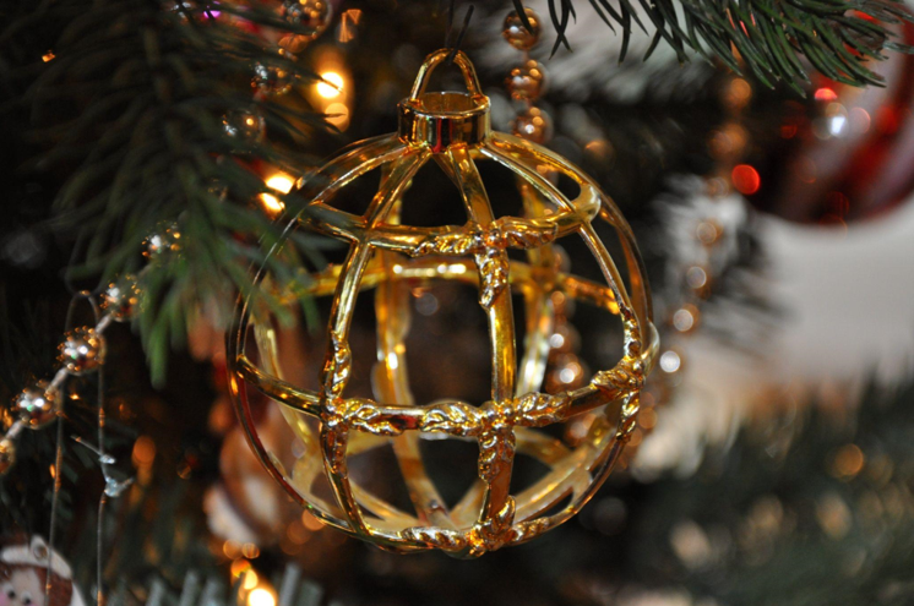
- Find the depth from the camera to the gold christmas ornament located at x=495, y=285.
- 8.3 in
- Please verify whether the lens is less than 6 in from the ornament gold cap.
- no
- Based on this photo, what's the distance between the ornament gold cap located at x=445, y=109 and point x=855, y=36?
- 2.7 in
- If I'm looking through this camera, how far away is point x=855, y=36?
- 8.5 in
